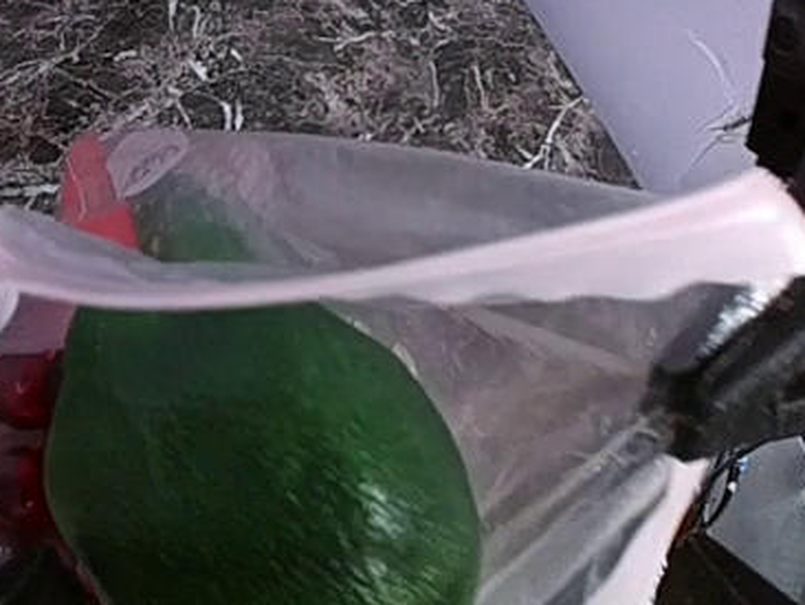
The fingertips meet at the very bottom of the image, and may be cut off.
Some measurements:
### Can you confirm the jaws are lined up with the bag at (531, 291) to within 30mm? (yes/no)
no

